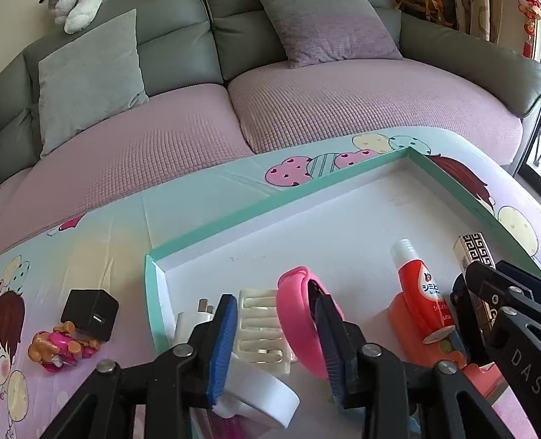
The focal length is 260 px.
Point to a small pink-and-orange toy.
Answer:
(59, 347)

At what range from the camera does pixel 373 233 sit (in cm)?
21.7

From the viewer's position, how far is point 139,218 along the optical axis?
0.926 feet

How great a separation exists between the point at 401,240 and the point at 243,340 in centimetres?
12.5

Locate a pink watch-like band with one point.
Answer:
(297, 317)

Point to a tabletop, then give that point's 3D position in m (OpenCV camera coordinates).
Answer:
[76,249], at (-0.246, 0.034, 0.263)

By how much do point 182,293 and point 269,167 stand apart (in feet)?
0.588

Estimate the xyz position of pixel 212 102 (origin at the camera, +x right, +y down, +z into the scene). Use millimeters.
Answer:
(-142, -287, 582)

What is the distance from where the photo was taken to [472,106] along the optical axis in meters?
0.442

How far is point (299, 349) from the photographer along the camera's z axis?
0.387 feet

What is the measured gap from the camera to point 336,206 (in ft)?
0.802

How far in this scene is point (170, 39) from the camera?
0.676 meters

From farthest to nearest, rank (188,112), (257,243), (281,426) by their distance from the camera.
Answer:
(188,112) > (257,243) > (281,426)

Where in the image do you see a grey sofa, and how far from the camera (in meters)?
[174,51], 0.683 meters

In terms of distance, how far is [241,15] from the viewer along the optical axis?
68.6 cm

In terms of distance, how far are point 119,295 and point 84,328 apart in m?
0.054

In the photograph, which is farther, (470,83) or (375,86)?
(470,83)

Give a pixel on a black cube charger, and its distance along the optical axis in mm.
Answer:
(91,313), 173 mm

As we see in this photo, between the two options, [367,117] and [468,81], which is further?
[468,81]

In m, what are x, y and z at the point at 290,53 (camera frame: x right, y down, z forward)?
(0.054, -0.472, 0.632)

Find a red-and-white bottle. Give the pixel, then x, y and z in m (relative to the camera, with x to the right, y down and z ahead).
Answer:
(417, 300), at (0.087, 0.047, 0.130)

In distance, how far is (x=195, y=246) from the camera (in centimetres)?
22.1

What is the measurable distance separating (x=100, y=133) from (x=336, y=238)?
0.631 metres
